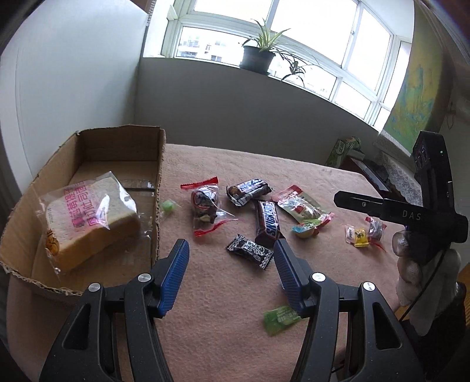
- Report the longest visible dimension of the small black wrapper at column 249, row 249.
- 2.0 in.
- Could you work out the distance between the red-and-white pouch at column 296, row 202 and the green wrapper at column 280, row 318?
- 7.6 in.
- Depth to the small black wrapper at column 249, row 249, please.
- 7.6 in.
- depth from camera for the green wrapper at column 280, row 318
- 5.5 in.
